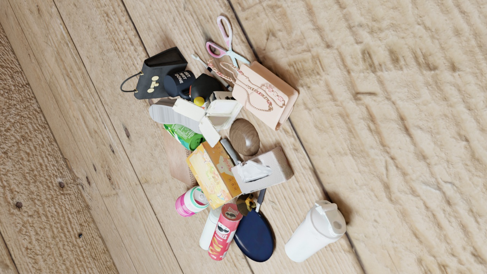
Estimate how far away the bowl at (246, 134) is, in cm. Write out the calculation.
Opposite edges: (244, 118), (244, 155)
True size across the view ≈ 10.8 cm
Size in the image = 155 - 118 = 37 px
Focal length ≈ 350 px
Depth = focal length · true size / size in the image = 350 · 10.8 / 37 = 102.2 cm
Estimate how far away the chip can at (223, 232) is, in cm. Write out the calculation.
Opposite edges: (234, 203), (216, 260)
True size across the view ≈ 20.1 cm
Size in the image = √((234 - 216)² + (260 - 203)²) = 60 px
Depth = focal length · true size / size in the image = 350 · 20.1 / 60 = 117.3 cm
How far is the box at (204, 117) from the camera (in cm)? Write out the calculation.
Opposite edges: (176, 98), (219, 139)
True size across the view ≈ 16.1 cm
Size in the image = √((219 - 176)² + (139 - 98)²) = 59 px
Depth = focal length · true size / size in the image = 350 · 16.1 / 59 = 95.5 cm
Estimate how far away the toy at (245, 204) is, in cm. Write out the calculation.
Opposite edges: (246, 194), (246, 215)
True size across the view ≈ 6.5 cm
Size in the image = 215 - 194 = 21 px
Depth = focal length · true size / size in the image = 350 · 6.5 / 21 = 108.3 cm
